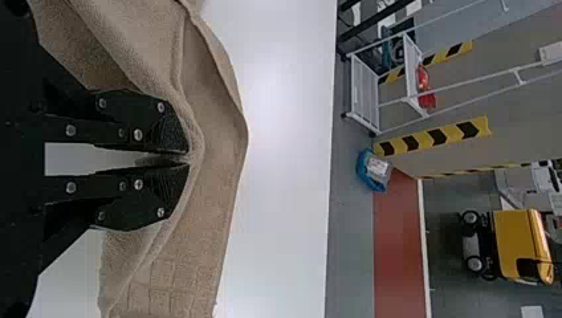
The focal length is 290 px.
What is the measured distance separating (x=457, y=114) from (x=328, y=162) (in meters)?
1.74

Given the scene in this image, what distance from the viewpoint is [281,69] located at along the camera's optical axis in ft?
1.76

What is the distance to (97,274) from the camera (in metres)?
0.29

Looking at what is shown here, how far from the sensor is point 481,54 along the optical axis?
1.93 meters

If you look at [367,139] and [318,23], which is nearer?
[318,23]

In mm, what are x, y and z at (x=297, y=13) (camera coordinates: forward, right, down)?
(608, 26, -305)

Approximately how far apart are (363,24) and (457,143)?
1088 millimetres

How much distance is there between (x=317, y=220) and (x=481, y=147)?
202.3 cm

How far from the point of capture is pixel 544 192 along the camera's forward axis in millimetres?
6301

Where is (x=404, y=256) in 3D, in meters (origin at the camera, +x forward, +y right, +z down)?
(2.370, 0.990, 0.817)

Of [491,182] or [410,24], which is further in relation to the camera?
[491,182]

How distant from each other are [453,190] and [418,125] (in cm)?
201.6

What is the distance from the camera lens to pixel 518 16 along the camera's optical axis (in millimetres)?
1846

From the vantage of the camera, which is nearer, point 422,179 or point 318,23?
point 318,23

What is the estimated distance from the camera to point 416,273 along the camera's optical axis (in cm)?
245.8

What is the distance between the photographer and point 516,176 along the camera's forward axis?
18.146ft

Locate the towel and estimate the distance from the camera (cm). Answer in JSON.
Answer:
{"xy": [212, 133], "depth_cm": 38.5}

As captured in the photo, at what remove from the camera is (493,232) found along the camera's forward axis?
3.33 m
